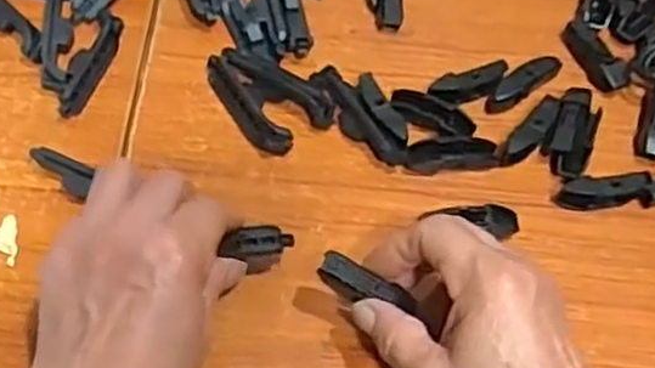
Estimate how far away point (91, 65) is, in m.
0.477
